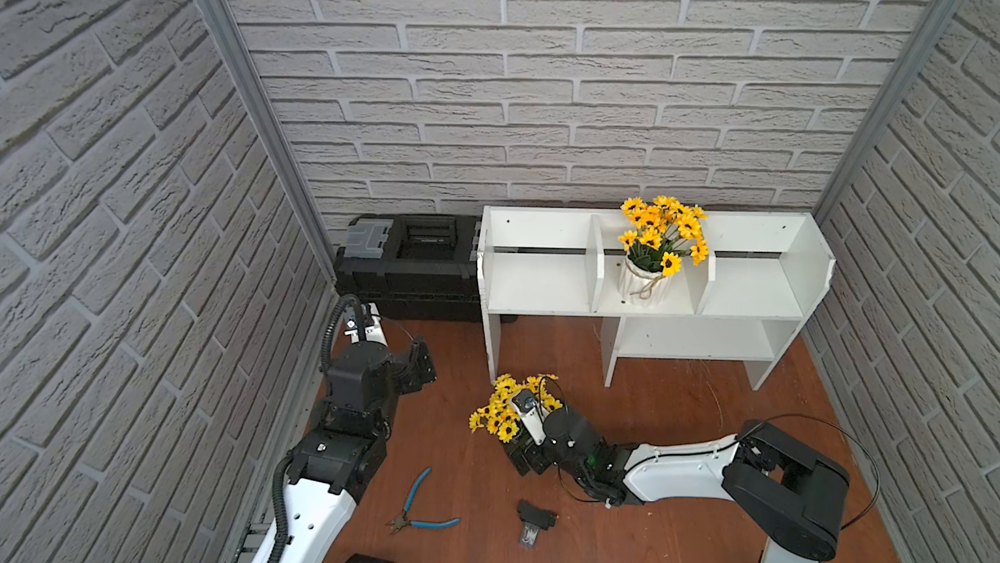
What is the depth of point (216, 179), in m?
0.806
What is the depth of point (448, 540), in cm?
82.5
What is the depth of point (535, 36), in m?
0.834
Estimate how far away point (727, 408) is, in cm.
100.0
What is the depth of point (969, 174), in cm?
73.7
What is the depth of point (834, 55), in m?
0.857
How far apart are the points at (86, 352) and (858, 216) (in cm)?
132.1
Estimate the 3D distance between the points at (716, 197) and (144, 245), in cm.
107.4
